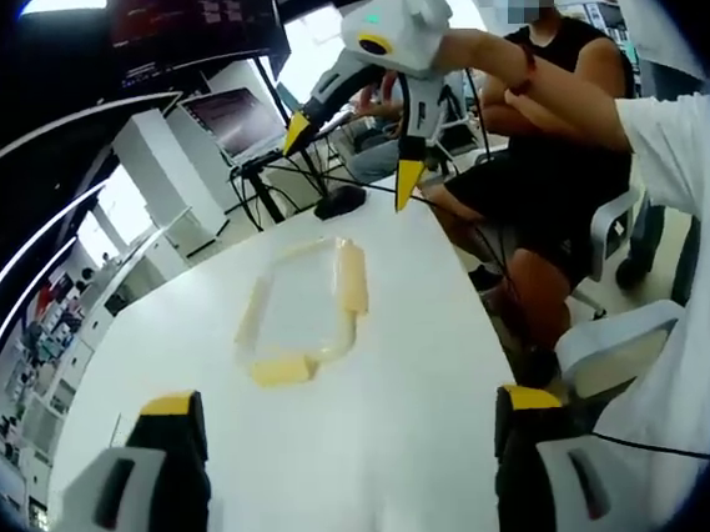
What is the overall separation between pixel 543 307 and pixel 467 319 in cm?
35.4

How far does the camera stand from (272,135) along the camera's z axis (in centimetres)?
68.7

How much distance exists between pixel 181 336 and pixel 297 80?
13.348 feet

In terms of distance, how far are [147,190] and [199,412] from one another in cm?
445.6

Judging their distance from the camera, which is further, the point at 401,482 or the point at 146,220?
the point at 146,220

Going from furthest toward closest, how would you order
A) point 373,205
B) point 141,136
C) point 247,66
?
point 247,66 → point 141,136 → point 373,205

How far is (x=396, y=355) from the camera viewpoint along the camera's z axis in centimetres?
20.0

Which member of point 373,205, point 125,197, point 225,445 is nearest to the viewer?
point 225,445

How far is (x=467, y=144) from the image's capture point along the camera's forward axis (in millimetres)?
1398

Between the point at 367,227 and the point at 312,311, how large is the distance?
154mm

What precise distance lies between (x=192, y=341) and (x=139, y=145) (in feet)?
13.780

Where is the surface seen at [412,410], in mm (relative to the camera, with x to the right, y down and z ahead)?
(40, 98, 158)

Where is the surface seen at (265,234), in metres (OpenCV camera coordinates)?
(-0.195, -0.070, 0.547)

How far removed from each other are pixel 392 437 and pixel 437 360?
0.217ft

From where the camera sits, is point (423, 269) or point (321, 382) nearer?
point (321, 382)

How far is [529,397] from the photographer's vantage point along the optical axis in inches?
3.03

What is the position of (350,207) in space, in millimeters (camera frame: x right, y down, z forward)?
(-8, -99, 441)

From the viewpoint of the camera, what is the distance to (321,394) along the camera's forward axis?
0.646 feet

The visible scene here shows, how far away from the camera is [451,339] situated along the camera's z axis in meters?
0.190

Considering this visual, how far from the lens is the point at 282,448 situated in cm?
16.6

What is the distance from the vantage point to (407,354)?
0.196 m

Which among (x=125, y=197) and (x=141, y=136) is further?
(x=125, y=197)

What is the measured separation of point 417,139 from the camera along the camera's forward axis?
201 mm
